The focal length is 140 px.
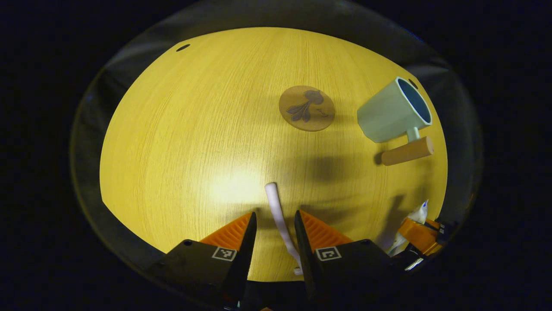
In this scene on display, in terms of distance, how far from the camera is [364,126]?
168 mm

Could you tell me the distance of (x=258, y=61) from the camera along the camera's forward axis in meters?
0.19

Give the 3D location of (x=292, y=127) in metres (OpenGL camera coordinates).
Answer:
(0.020, 0.049, -0.171)

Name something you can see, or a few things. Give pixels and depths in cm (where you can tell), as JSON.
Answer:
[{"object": "cup", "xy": [395, 111]}, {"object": "toothbrush", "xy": [280, 218], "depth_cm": 14.9}, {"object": "coaster", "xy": [306, 107], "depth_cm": 17.4}]

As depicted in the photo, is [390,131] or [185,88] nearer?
[390,131]

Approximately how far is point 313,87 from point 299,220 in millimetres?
206

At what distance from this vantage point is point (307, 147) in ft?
0.55

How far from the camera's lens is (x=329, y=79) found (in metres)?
0.19

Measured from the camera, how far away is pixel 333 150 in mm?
170

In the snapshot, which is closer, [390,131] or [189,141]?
[390,131]

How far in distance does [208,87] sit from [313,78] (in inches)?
6.87

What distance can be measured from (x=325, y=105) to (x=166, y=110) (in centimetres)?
25.8

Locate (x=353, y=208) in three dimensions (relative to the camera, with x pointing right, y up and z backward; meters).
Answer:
(0.108, -0.076, -0.160)

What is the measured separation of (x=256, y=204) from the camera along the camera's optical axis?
0.510ft

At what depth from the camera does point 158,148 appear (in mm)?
154

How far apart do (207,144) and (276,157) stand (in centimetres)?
9.1

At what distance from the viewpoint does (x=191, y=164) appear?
15.6cm
